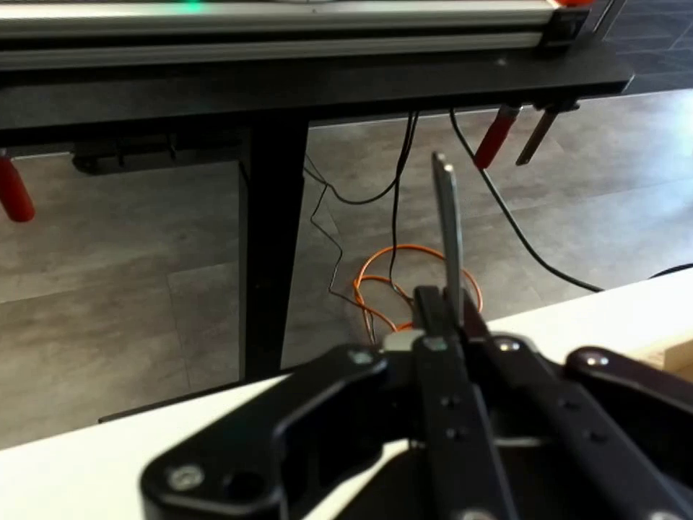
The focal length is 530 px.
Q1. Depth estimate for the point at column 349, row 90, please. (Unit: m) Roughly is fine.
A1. About 0.39 m from the camera.

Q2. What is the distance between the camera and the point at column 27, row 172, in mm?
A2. Approximately 1369 mm.

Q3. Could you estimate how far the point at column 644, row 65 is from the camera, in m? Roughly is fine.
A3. 2.24 m or so.

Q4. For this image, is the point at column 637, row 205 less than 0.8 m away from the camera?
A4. no

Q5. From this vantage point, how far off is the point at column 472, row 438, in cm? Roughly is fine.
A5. I'd estimate 9 cm.

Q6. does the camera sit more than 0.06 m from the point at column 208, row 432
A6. yes

